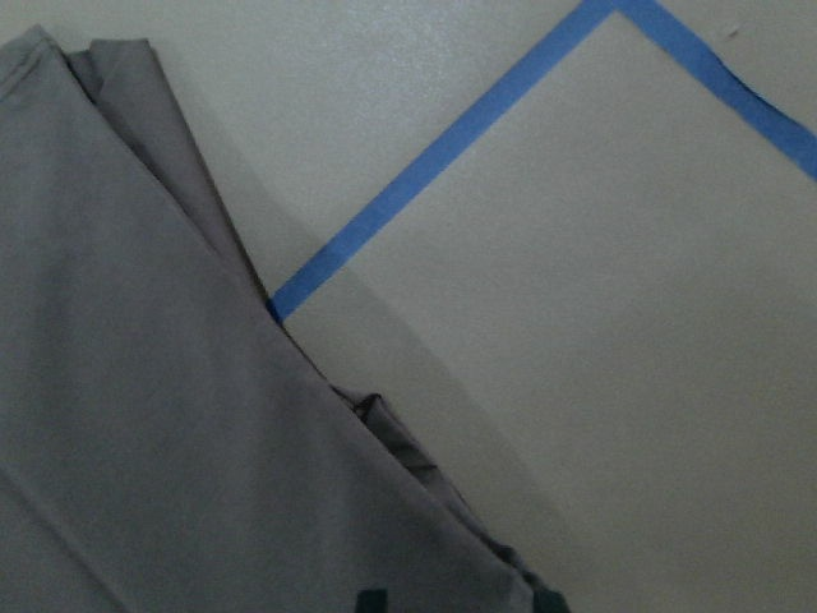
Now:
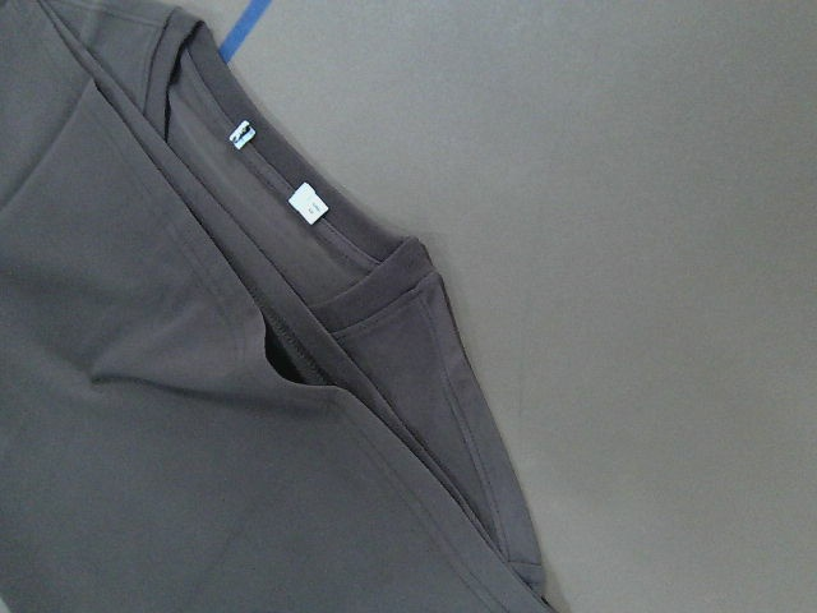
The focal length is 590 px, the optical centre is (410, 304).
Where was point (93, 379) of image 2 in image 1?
out of view
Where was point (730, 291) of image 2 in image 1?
out of view
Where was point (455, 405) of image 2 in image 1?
out of view
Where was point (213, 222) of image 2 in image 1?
out of view
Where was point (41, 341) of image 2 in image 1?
out of view
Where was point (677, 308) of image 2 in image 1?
out of view
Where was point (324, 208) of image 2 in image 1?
out of view
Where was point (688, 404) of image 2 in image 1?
out of view
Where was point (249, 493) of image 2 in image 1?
out of view
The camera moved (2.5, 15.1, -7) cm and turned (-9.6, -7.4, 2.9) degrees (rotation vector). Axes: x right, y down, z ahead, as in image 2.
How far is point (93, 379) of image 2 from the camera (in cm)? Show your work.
In image 1: out of view, so can't triangulate
Estimated depth ≈ 34.7 cm
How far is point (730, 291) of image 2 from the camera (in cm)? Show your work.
In image 1: out of view, so can't triangulate
Estimated depth ≈ 22.5 cm
